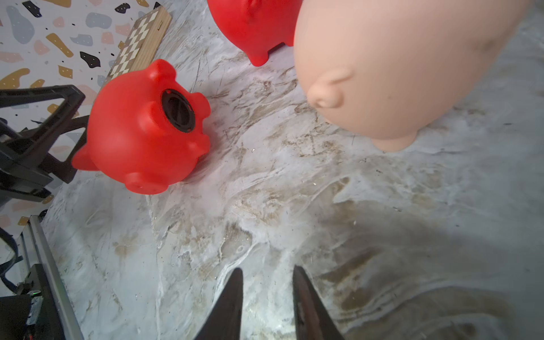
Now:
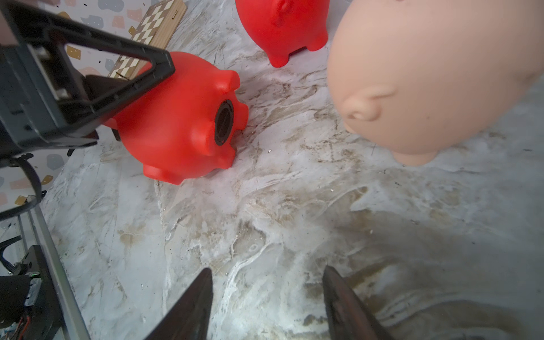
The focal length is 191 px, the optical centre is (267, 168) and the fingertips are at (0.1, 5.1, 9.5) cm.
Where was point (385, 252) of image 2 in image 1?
[369, 243]
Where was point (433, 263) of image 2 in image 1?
[417, 251]
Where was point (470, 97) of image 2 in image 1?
[429, 70]
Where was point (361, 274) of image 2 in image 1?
[346, 267]
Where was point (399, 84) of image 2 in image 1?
[356, 66]
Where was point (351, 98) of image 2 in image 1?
[314, 85]
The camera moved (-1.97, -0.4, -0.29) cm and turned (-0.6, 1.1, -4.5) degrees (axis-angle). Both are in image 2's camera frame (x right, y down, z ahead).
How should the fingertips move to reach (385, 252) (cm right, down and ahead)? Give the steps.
Same point in image 1: (369, 243)
Lens distortion: small
With the camera's turn undone = (369, 243) rotated by (0.6, -1.1, 4.5) degrees = (358, 247)
Shift in x = 358 - 385 = -27 px
Pixels from centre = 358 - 267 = 91 px
Depth = (focal length · move right - pixels from centre · move ahead) / shift = (191 · (-1.97) - 91 · (-0.29)) / (-27) = (-376.27 - (-26.39)) / (-27) = -349.88 / (-27) = 13.0 cm
Right of the camera ≈ 8.0 cm
Down from the camera ≈ 5.3 cm
Offset = (right, down, depth) - fingertips = (8.0, 5.3, 13.0) - (0.1, 5.1, 9.5) = (7.9, 0.2, 3.5) cm
Is that point where the fingertips would close? no
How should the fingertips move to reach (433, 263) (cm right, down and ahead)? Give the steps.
Same point in image 1: (417, 251)
Lens distortion: small
With the camera's turn undone = (417, 251) rotated by (0.6, -1.1, 4.5) degrees = (404, 259)
Shift in x = 404 - 433 = -29 px
Pixels from centre = 404 - 267 = 137 px
Depth = (focal length · move right - pixels from centre · move ahead) / shift = (191 · (-1.97) - 137 · (-0.29)) / (-29) = (-376.27 - (-39.73)) / (-29) = -336.54 / (-29) = 11.6 cm
Right of the camera ≈ 10.1 cm
Down from the camera ≈ 5.4 cm
Offset = (right, down, depth) - fingertips = (10.1, 5.4, 11.6) - (0.1, 5.1, 9.5) = (10.0, 0.3, 2.1) cm
Is that point where the fingertips would close? no
